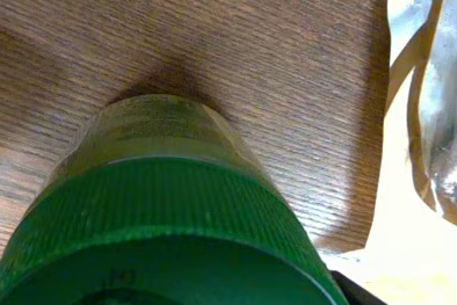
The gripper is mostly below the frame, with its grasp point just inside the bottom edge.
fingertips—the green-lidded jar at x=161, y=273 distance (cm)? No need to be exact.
It's 5 cm.
